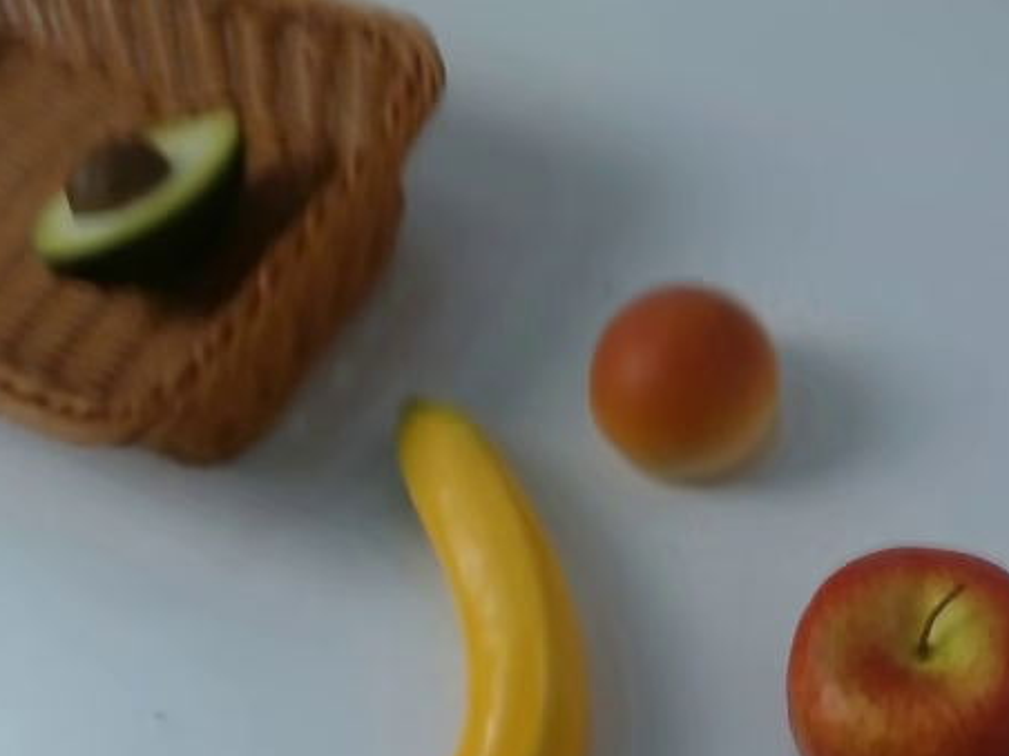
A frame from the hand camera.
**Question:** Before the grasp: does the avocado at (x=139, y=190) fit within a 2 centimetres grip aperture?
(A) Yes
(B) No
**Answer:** B

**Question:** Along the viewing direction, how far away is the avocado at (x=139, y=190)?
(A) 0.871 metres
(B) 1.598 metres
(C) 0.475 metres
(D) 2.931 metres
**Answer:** C

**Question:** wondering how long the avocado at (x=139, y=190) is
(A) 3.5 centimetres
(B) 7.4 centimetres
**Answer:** B

